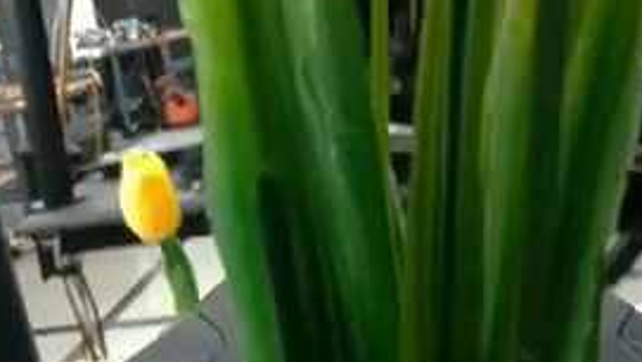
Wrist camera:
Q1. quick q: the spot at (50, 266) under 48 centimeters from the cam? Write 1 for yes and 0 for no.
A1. 0

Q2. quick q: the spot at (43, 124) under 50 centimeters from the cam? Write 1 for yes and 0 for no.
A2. 0

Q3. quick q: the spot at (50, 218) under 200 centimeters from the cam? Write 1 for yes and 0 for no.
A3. 1

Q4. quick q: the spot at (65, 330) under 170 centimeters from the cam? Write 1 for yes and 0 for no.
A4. 0

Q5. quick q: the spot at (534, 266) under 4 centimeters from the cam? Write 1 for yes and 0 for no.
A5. 0

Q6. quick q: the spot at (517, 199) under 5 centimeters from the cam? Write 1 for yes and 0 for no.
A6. 0

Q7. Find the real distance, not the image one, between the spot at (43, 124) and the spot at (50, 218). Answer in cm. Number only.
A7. 14.1

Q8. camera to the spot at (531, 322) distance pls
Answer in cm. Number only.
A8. 6.8

